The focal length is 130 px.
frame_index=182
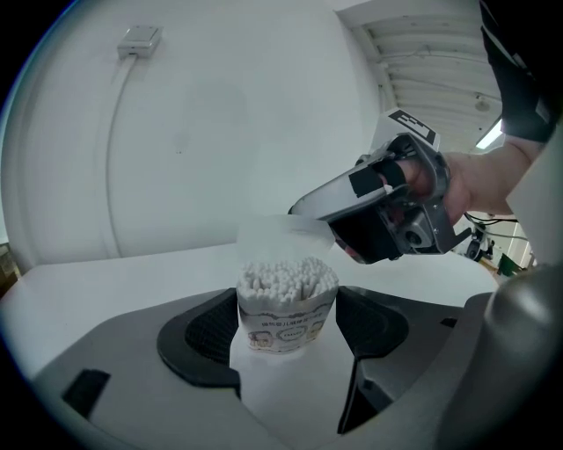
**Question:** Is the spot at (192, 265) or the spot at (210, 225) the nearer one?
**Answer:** spot at (192, 265)

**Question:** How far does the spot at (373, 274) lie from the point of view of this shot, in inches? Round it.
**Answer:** 9

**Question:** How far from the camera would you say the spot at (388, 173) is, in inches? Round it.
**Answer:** 4

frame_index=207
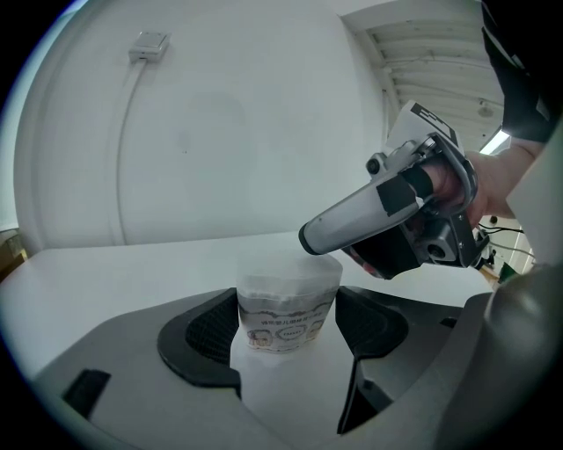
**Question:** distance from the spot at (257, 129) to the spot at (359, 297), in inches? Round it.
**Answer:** 18

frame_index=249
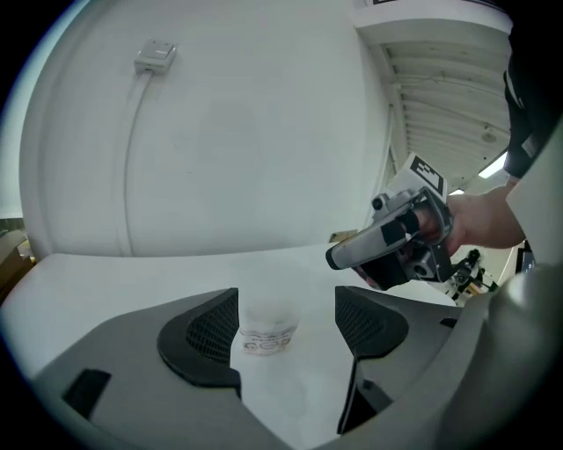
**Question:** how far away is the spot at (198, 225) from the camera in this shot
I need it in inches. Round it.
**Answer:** 14

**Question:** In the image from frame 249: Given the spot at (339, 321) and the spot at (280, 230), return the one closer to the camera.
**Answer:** spot at (339, 321)

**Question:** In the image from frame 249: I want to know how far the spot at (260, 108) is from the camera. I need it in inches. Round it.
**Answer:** 13

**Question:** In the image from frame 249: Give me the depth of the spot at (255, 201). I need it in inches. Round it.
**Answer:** 18

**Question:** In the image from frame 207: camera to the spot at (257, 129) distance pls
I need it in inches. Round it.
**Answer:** 14

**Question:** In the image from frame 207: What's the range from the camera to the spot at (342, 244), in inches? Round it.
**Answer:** 3

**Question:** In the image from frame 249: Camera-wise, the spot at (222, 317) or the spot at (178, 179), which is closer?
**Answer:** spot at (222, 317)

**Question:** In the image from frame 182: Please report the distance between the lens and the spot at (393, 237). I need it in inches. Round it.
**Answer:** 5

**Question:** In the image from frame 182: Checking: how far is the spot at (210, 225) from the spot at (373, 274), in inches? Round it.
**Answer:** 16

